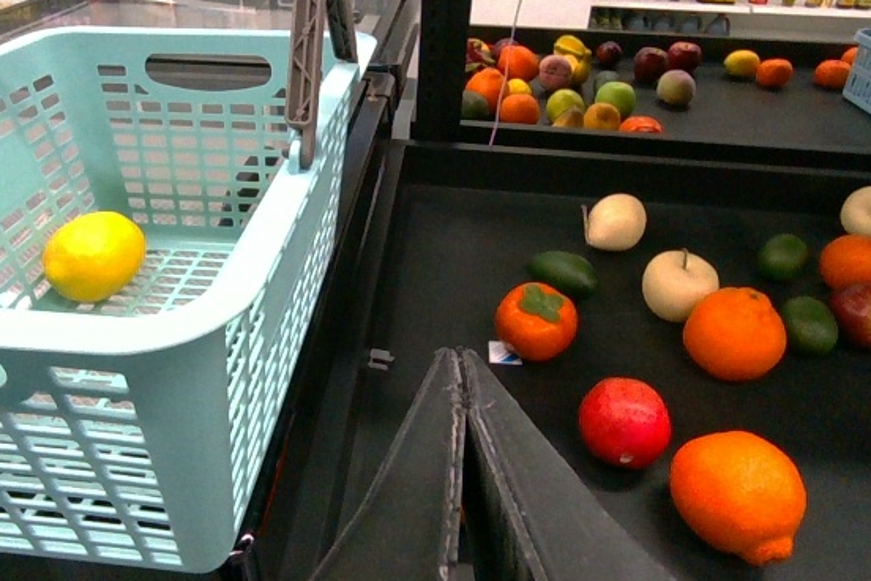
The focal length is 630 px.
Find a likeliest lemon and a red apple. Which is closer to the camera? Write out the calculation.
Likeliest lemon: at (93, 254), depth ≈ 46.7 cm
Red apple: at (624, 416), depth ≈ 54.7 cm
Depths: 46.7 < 54.7
Closer to the camera: likeliest lemon
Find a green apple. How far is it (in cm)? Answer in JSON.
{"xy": [564, 100], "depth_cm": 123.7}
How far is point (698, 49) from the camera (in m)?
1.580
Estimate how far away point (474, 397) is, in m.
0.085
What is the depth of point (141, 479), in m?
0.251
